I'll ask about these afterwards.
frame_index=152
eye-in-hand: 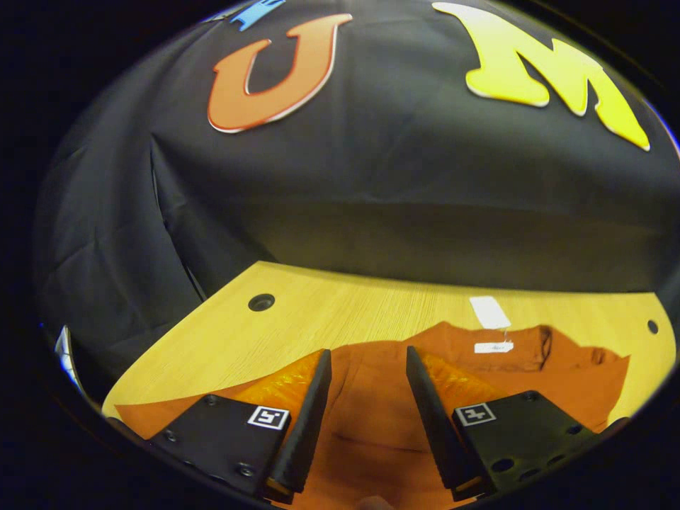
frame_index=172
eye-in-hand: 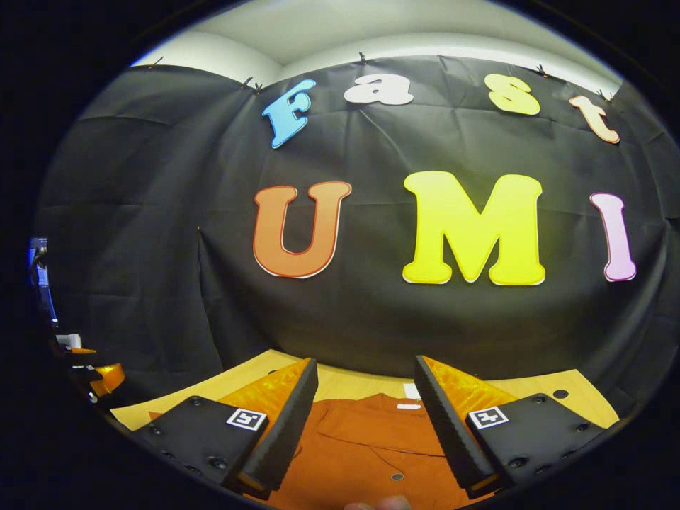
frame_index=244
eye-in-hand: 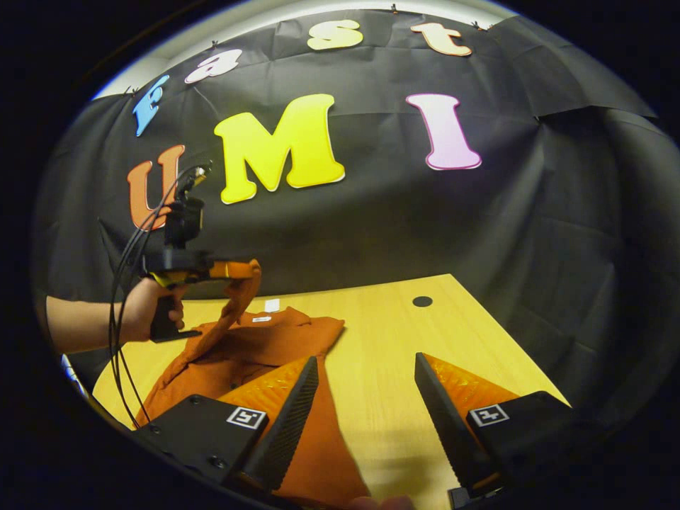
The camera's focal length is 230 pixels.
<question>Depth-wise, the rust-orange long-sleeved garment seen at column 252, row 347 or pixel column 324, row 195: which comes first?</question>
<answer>The rust-orange long-sleeved garment seen at column 252, row 347.</answer>
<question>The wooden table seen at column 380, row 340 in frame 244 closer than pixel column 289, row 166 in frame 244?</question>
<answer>Yes.</answer>
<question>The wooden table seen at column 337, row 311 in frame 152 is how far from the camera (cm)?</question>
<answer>36.5 cm.</answer>
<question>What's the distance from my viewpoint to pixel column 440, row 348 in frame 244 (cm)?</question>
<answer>37.3 cm.</answer>
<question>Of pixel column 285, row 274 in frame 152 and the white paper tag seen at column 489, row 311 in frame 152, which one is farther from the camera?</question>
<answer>Pixel column 285, row 274 in frame 152.</answer>
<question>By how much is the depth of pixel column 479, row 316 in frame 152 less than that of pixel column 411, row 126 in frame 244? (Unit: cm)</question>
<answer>20.6 cm.</answer>
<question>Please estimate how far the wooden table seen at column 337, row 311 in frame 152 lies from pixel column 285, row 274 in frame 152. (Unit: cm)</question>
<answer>17.6 cm.</answer>
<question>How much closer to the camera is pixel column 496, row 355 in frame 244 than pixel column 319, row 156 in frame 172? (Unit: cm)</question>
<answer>31.8 cm.</answer>
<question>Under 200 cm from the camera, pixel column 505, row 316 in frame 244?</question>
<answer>Yes.</answer>
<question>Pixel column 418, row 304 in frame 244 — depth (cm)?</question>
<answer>55.1 cm.</answer>
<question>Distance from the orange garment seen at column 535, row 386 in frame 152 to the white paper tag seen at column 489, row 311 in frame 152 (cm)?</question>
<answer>17.5 cm.</answer>
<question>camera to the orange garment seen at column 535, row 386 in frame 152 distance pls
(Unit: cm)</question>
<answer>14.6 cm.</answer>
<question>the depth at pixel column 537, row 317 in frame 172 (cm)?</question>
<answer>38.3 cm.</answer>
